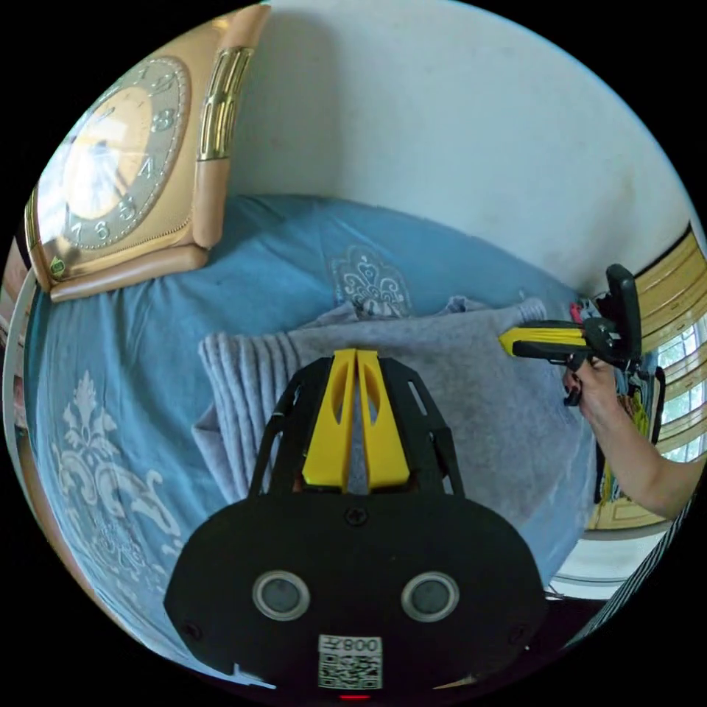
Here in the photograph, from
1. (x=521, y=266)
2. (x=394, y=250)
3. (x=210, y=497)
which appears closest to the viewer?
(x=210, y=497)

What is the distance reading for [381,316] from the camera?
0.949 feet

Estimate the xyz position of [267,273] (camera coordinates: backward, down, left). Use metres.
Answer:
(-0.260, -0.121, 0.126)

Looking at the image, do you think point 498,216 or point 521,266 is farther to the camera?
point 521,266

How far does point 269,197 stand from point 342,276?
0.247 m

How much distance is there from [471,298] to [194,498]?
0.551 metres

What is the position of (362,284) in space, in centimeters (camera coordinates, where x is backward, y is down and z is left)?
(-30.0, -11.4, -0.8)

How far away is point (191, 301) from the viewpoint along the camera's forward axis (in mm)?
216

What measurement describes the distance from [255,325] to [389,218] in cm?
36.4

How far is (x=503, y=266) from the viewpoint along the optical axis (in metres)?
0.507

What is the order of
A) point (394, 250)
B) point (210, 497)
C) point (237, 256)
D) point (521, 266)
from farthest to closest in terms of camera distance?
point (521, 266) > point (394, 250) > point (237, 256) > point (210, 497)

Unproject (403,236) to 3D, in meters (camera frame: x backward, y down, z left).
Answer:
(-0.376, -0.255, -0.095)

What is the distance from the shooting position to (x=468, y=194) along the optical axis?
32.6 centimetres

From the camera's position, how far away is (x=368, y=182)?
1.005 feet

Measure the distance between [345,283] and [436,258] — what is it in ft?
0.744

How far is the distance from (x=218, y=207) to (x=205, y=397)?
9.03 inches

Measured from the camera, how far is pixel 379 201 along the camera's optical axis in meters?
0.352

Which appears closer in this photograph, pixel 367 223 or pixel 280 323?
pixel 280 323

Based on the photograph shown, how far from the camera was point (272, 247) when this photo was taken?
275 millimetres

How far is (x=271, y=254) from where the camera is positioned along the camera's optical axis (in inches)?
10.66

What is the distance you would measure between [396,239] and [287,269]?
228 mm

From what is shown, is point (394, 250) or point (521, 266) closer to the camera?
point (394, 250)

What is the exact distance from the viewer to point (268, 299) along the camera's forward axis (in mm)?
250
